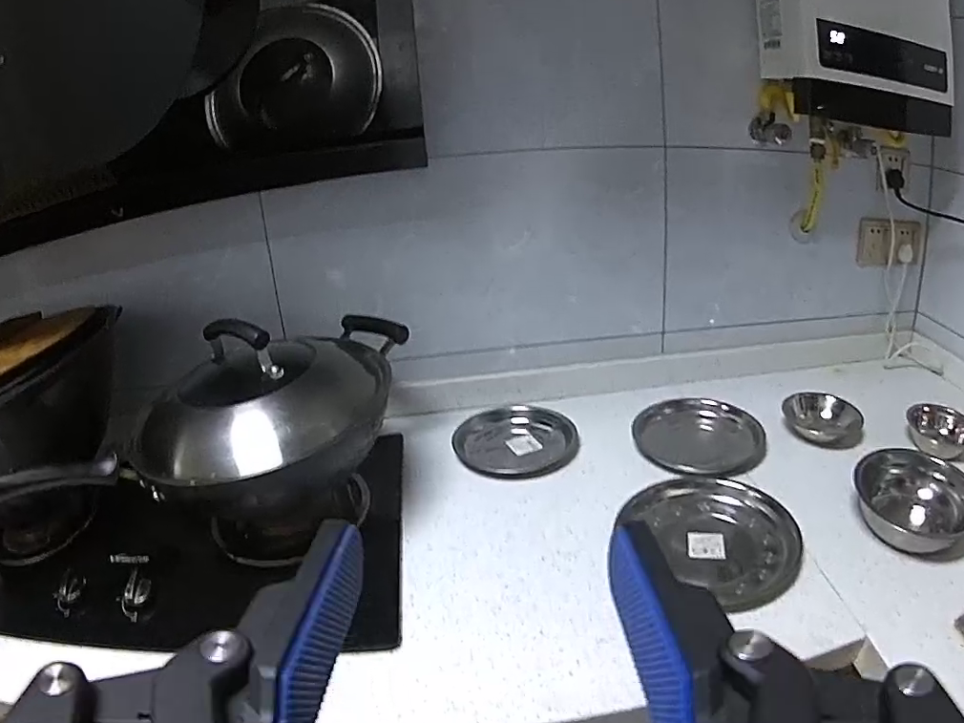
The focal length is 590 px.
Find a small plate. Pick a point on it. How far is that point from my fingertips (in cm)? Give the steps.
Where the fingertips would meet: at (484, 532), depth ≈ 13.1 cm
Small plate: at (518, 440), depth ≈ 73.6 cm
Forward = object depth - fingertip depth = 73.6 - 13.1 = 60.5 cm
Right of the fingertips ≈ 4.2 cm
Down from the fingertips ≈ 4.2 cm
Straight-line distance = √(forward² + right² + down²) = √(60.5² + 4.2² + 4.2²) = 60.8 cm
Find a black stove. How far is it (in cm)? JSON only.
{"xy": [147, 573], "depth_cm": 53.3}
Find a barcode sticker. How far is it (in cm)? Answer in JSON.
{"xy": [698, 543], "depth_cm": 53.9}
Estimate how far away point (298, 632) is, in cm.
8.5
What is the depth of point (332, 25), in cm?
53.3
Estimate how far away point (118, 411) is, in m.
0.789
